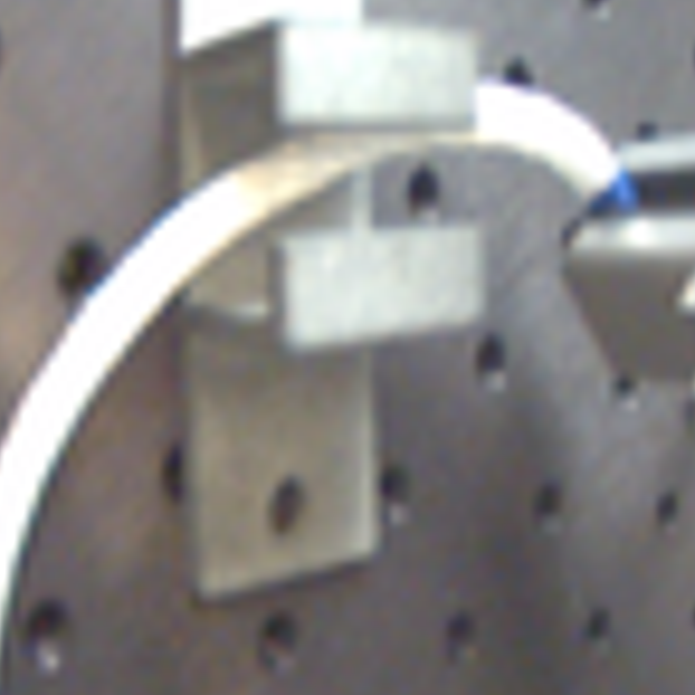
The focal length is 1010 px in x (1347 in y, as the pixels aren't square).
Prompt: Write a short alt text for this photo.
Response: A blurry close-up of a curved white strip passing through a metal bracket on a dark surface full of holes.

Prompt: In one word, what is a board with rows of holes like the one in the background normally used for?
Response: Mounting

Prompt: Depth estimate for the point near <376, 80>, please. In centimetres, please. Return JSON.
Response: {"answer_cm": 11.2}

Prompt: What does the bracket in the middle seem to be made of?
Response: Bare grey metal

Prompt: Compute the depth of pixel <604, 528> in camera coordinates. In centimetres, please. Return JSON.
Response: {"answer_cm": 18.1}

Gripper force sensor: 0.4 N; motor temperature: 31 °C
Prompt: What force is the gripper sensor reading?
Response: 0.4 N

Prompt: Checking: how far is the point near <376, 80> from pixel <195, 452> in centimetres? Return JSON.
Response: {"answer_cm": 4.4}

